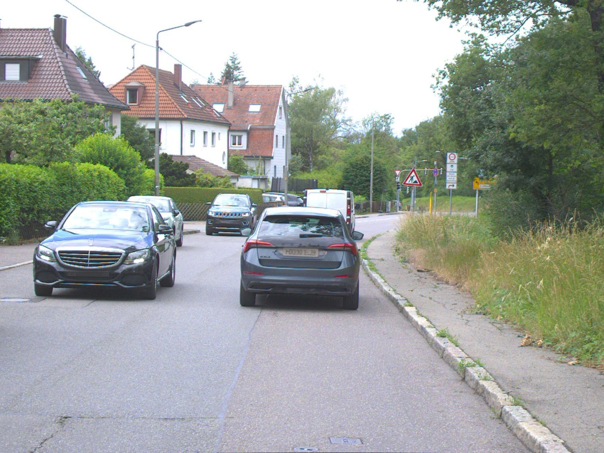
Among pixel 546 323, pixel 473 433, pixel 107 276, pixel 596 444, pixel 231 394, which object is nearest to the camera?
pixel 596 444

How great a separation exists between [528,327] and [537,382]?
468cm

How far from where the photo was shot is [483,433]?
355 inches

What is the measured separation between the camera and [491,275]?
71.2ft

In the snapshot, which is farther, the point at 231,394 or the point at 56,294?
the point at 56,294

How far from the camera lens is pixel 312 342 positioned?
47.2 ft

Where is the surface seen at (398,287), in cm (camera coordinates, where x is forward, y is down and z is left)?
(2328, 110, -173)

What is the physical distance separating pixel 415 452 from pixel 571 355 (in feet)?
16.9

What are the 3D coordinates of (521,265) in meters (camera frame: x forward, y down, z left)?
(15.97, 0.49, -2.72)

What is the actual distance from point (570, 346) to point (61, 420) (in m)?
6.10

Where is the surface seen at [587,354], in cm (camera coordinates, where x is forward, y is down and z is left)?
(1259, 124, -278)

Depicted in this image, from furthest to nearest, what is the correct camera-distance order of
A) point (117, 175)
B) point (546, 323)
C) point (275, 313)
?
point (117, 175), point (275, 313), point (546, 323)

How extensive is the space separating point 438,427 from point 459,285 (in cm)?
1473

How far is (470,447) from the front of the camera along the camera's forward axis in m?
8.35

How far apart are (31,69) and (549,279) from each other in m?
60.9

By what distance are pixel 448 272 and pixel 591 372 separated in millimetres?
14858

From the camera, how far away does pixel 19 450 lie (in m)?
7.92

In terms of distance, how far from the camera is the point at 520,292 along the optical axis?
17.3 m

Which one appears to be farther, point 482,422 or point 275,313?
point 275,313

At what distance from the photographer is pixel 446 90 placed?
59532 millimetres

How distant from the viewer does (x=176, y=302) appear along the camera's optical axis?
19.0 m

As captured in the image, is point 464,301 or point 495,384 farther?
point 464,301

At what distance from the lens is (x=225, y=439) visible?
8485 mm
